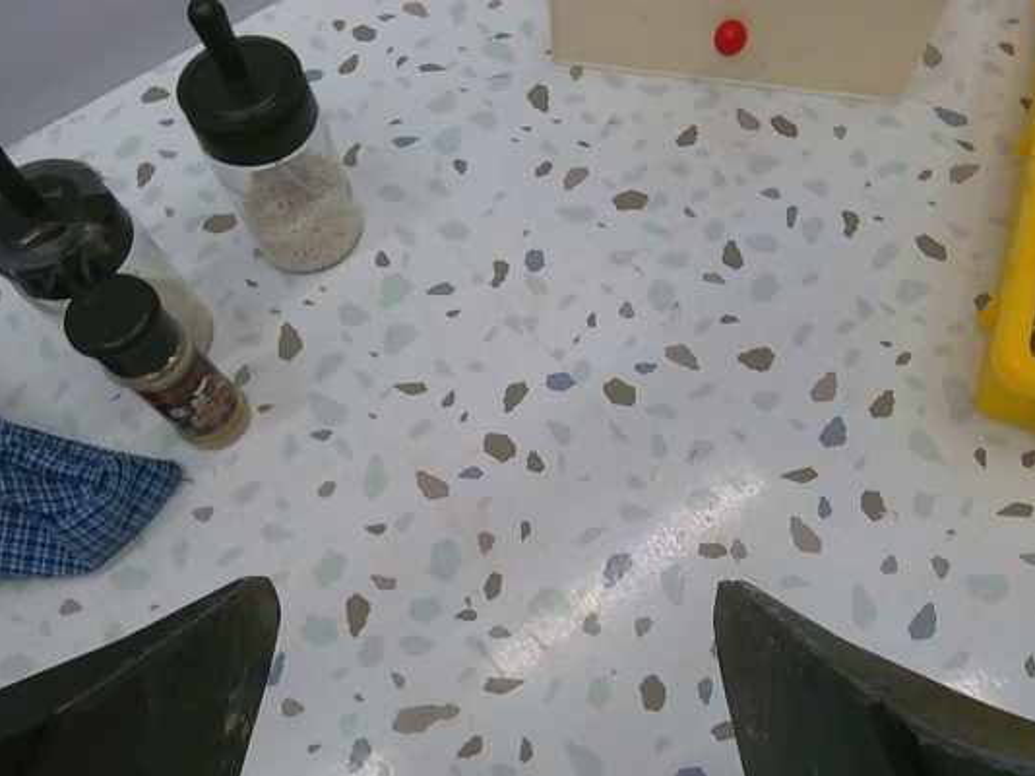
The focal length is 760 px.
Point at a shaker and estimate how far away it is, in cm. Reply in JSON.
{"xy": [245, 96], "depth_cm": 35.2}
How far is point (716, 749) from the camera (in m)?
0.34
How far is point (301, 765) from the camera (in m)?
0.34
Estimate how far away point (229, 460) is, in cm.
40.3
